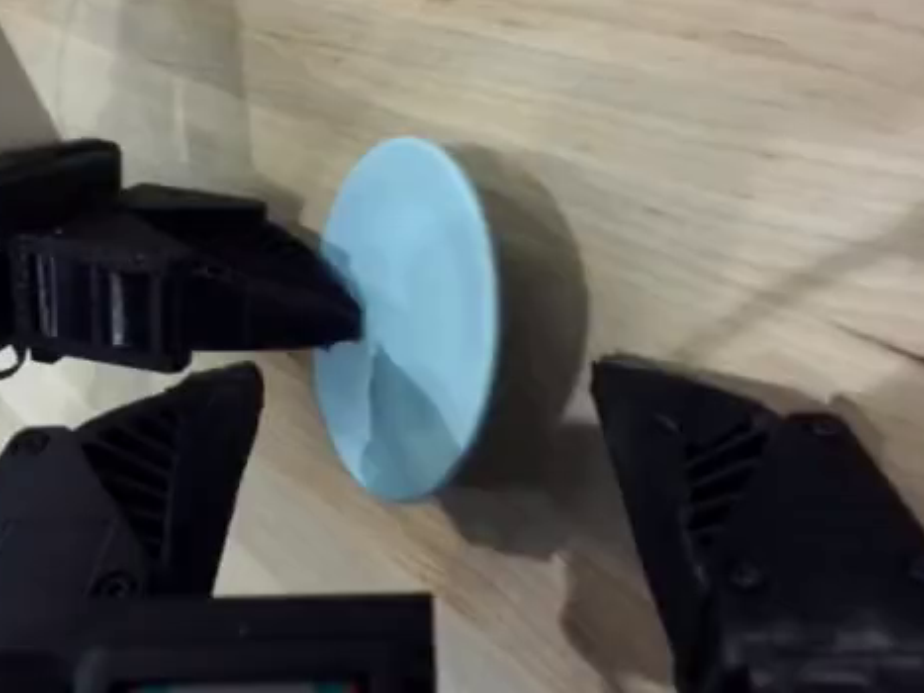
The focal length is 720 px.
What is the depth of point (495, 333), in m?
0.187
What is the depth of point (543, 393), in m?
0.226
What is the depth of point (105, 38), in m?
0.373
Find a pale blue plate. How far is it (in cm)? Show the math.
Position in the image: (406, 246)
Edges: (399, 500), (417, 138)
Apparent size = sqrt((417 - 399)^2 + (500 - 138)^2) = 362 px
Real size ≈ 11.0 cm
Depth = focal length * real size / apparent size = 720 * 11.0 / 362 = 21.9 cm
